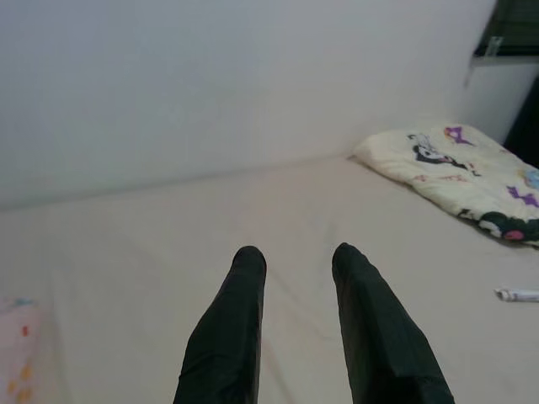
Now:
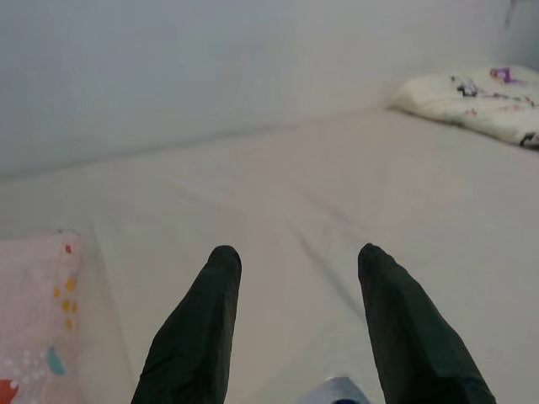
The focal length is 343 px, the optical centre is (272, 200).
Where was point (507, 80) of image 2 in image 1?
[458, 140]
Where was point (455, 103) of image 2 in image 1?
[408, 165]
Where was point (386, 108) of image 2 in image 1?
[347, 158]
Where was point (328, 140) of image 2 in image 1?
[288, 195]
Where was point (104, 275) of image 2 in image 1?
[60, 351]
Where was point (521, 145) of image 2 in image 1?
[458, 217]
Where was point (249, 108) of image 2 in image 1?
[216, 157]
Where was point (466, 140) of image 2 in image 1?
[412, 205]
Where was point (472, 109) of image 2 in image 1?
[422, 176]
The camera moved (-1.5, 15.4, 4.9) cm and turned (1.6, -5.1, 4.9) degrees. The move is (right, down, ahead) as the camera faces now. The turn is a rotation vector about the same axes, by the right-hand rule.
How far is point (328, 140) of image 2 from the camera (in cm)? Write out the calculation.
Match in image 1: (288, 195)
Lens distortion: small
Corrected for the turn = (288, 195) rotated by (-1.6, 5.1, -4.9) degrees = (319, 202)
Parallax in y = 202 − 140 = 62 px
Pixels from centre = 202 − 200 = 2 px
Depth = (focal length × move down − pixels from centre × move ahead) / parallax = (343 × 15.4 − 2 × 4.9) / 62 = (5282.2 − 9.8) / 62 = 5272.4 / 62 = 85.0 cm
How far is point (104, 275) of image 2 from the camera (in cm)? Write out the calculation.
Match in image 1: (60, 351)
Lens distortion: small
Corrected for the turn = (60, 351) rotated by (-1.6, 5.1, -4.9) degrees = (111, 371)
Parallax in y = 371 − 275 = 96 px
Pixels from centre = 371 − 200 = 171 px
Depth = (focal length × move down − pixels from centre × move ahead) / parallax = (343 × 15.4 − 171 × 4.9) / 96 = (5282.2 − 837.9) / 96 = 4444.3 / 96 = 46.3 cm
